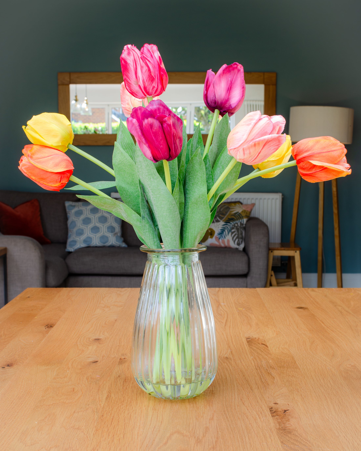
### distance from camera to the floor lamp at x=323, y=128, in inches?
164.7 inches

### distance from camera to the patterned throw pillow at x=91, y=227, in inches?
164.0 inches

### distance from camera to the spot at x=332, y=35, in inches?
182.1 inches

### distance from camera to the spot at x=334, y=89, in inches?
184.3 inches

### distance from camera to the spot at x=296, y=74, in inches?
183.5 inches

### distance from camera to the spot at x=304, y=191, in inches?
185.7 inches

